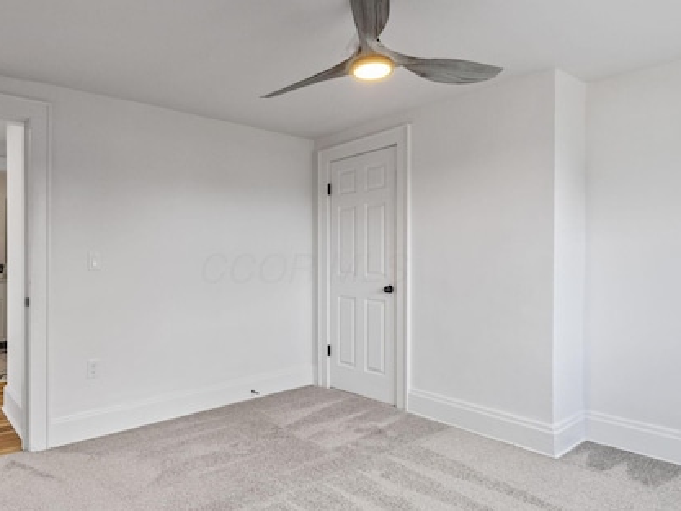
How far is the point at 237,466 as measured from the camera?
8.61 feet

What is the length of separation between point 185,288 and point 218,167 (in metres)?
0.95

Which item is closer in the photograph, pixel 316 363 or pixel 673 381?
pixel 673 381

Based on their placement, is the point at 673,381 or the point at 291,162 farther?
the point at 291,162

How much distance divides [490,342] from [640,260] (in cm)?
95

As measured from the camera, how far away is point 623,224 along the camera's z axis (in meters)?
3.02

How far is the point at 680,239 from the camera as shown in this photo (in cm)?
282

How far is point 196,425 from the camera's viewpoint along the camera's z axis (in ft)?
10.6

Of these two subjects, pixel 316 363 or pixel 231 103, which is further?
pixel 316 363

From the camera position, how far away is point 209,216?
3651 mm

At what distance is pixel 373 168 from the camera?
3887 mm

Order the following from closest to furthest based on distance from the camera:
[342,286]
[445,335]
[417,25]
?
1. [417,25]
2. [445,335]
3. [342,286]

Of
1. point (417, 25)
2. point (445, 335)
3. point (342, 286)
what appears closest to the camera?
point (417, 25)

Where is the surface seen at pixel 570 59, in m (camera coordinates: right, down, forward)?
(1.21, -1.04, 2.76)

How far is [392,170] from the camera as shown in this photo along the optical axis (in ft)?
12.3

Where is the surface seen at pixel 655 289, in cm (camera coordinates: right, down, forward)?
(175, 20, 291)

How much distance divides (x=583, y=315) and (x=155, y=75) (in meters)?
2.94

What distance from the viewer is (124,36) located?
2296 millimetres

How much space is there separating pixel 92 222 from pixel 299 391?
2.12 meters

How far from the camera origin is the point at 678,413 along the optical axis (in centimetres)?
282

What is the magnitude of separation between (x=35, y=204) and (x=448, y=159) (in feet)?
8.59

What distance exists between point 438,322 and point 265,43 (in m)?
2.10

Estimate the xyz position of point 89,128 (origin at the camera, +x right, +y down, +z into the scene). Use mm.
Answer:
(-1606, -810, 3037)
